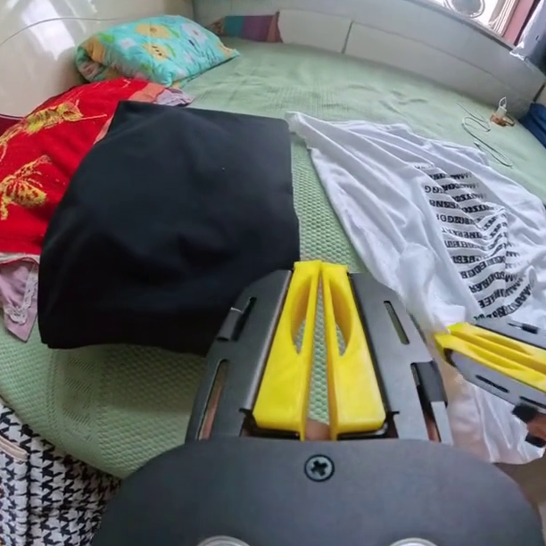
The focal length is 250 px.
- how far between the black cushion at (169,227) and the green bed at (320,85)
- 81.1cm
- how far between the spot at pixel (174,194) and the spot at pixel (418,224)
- 36.5cm
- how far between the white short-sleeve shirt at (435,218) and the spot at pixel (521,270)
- 20.5cm
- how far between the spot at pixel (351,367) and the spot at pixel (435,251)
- 36.9cm
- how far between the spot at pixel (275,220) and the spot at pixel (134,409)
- 27.4cm
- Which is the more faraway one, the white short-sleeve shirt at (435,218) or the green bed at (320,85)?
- the green bed
